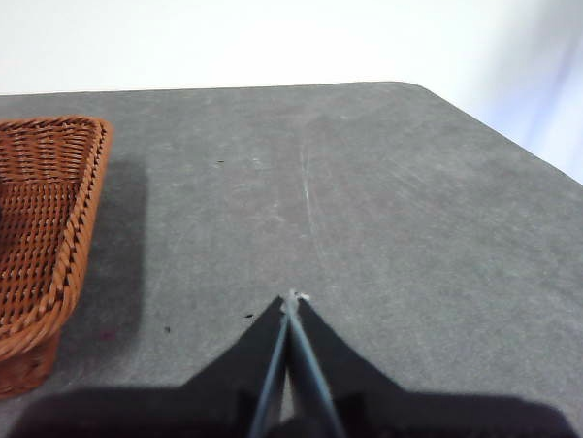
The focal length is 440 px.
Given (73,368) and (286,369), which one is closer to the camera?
(286,369)

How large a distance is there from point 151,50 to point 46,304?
0.55 m

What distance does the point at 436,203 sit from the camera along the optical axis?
1.443 feet

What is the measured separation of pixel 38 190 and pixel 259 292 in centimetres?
23.6

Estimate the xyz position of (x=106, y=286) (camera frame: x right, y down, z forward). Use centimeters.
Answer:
(-13.4, 4.9, 31.9)

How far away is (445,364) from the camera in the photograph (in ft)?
0.89

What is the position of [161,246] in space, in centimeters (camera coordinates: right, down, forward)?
(-10.7, 2.2, 36.2)

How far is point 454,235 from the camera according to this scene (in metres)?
0.39

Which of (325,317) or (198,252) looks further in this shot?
(198,252)

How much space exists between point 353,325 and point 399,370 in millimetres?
43

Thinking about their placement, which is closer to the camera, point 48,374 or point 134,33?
point 48,374

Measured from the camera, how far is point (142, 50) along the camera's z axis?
0.67 metres

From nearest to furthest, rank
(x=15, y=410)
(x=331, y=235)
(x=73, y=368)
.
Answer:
(x=15, y=410) → (x=73, y=368) → (x=331, y=235)

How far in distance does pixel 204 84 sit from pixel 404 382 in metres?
0.59

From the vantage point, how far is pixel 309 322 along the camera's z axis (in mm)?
108

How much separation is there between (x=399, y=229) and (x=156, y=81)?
1.605 ft

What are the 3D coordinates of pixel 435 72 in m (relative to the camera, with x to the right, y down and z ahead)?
(0.254, -0.260, 0.778)

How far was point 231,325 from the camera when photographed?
29.2 cm

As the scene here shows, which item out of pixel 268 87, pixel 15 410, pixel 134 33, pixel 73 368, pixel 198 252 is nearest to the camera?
pixel 15 410

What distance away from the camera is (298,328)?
0.347 ft

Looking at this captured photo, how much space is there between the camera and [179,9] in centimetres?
64.4

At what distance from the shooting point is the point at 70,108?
626mm

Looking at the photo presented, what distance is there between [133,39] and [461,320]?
0.60 metres
